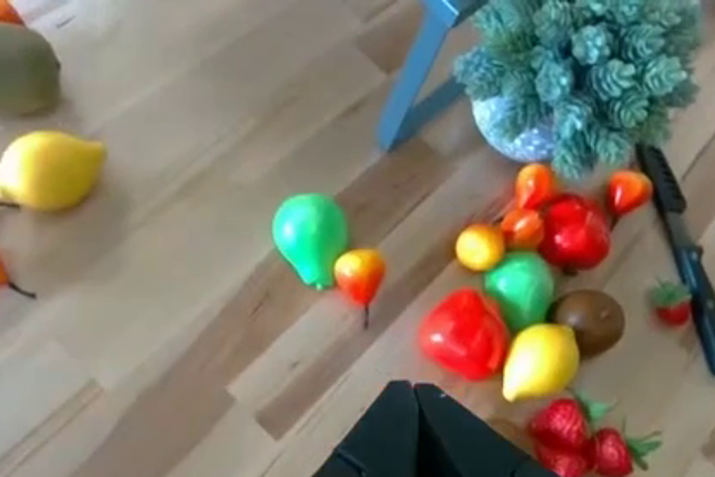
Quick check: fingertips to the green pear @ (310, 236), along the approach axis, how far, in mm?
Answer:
249mm
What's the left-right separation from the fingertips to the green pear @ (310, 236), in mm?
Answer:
left: 39mm
